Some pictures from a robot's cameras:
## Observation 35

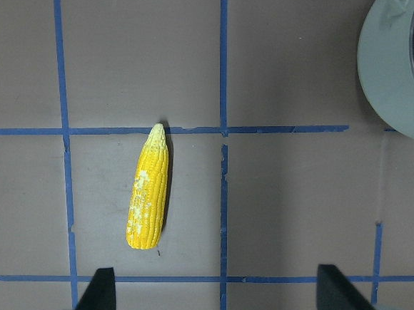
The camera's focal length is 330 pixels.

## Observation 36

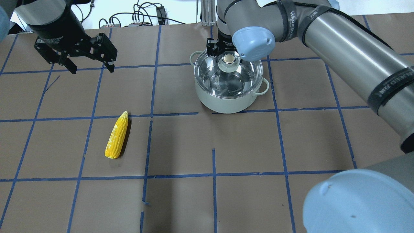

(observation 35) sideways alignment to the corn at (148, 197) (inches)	3 left
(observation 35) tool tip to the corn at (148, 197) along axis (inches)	12
